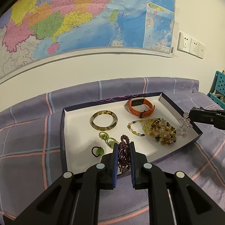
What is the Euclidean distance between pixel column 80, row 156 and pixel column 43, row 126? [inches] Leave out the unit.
5.5
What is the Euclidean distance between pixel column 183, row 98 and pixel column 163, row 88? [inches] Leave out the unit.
3.8
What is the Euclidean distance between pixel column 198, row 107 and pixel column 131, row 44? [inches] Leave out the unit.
13.2
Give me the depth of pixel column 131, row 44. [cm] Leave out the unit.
28.5
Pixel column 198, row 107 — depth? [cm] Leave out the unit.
30.9
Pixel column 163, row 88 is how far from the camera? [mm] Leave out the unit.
403
